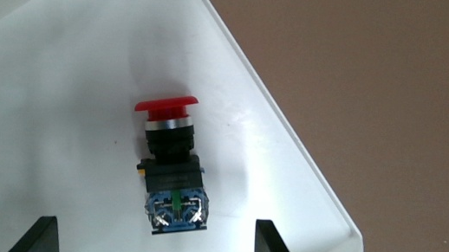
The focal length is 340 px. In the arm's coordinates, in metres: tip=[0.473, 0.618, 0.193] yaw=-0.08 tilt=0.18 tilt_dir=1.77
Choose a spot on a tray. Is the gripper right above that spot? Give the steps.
Tray: at (88, 147)
Where the gripper would land: (167, 205)
Offset right in the picture ≈ -0.058 m
Offset up in the picture ≈ 0.034 m
Picture right, in the arm's axes = (cos(yaw), sin(yaw)) = (cos(-0.08), sin(-0.08)) = (0.997, -0.080)
Picture up, in the arm's axes = (-sin(yaw), cos(yaw)) = (0.080, 0.997)
Move = offset right × picture right + offset up × picture up = -0.058 × (0.997, -0.080) + 0.034 × (0.080, 0.997) = (-0.055, 0.039) m
Target = tip + move = (0.473, 0.618) + (-0.055, 0.039) = (0.418, 0.657) m
Length of the move = √((-0.055)² + 0.039²) = 0.067 m
Lined up (within 0.02 m)? 0.067 ≥ 0.02, so no
